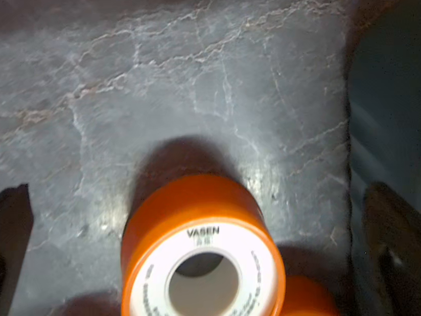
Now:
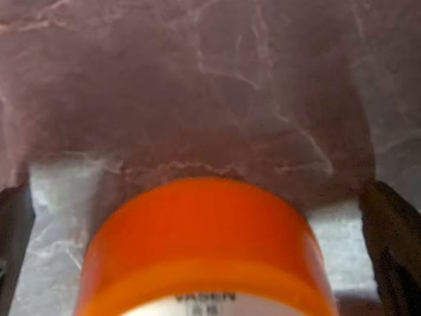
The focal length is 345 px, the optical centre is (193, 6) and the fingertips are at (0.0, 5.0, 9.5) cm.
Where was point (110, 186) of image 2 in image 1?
[142, 184]
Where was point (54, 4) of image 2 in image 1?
[117, 77]
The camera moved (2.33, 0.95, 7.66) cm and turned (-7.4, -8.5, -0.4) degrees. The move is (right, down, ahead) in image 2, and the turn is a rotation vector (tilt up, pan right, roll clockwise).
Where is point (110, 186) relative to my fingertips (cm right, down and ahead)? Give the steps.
Same point in image 1: (142, 184)
Lens distortion: small
With the camera's turn undone = (142, 184) rotated by (7.4, 8.5, 0.4) degrees = (194, 129)
Parallax in x = 194 - 110 = 84 px
Pixels from centre = 194 - 193 = 1 px
Depth = (focal length · move right - pixels from centre · move ahead) / parallax = (345 · 2.33 - 1 · 7.66) / 84 = (803.85 - 7.66) / 84 = 796.19 / 84 = 9.5 cm
Right of the camera ≈ -2.3 cm
Down from the camera ≈ 4.6 cm
Offset = (right, down, depth) - fingertips = (-2.3, 4.6, 9.5) - (0.0, 5.0, 9.5) = (-2.3, -0.4, 0.0) cm
If I closed now, would that point be between the fingertips? maybe
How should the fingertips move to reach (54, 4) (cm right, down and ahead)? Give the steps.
Same point in image 1: (117, 77)
Lens distortion: small
With the camera's turn undone = (117, 77) rotated by (7.4, 8.5, 0.4) degrees = (170, 30)
Parallax in x = 170 - 54 = 116 px
Pixels from centre = 170 - 193 = -23 px
Depth = (focal length · move right - pixels from centre · move ahead) / parallax = (345 · 2.33 - (-23) · 7.66) / 116 = (803.85 - (-176.18)) / 116 = 980.03 / 116 = 8.4 cm
Right of the camera = (x - centre x) · depth / focal length = (54 - 193) · 8.4 / 345 = -3.4 cm
Down from the camera = (y - centre y) · depth / focal length = (4 - 6) · 8.4 / 345 = 0.0 cm
Offset = (right, down, depth) - fingertips = (-3.4, 0.0, 8.4) - (0.0, 5.0, 9.5) = (-3.4, -5.0, -1.1) cm
If I closed now, would that point be between the fingertips? no
